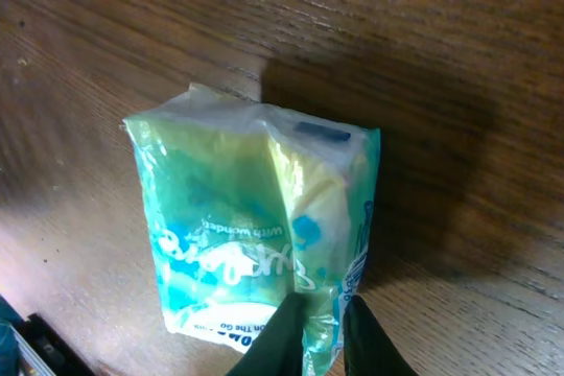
Operator question: how far should I jog the arm left/right and up/down to center on the barcode at x=358, y=260, in inches? Number only. Count right and down as positive. (0.3, -0.9)
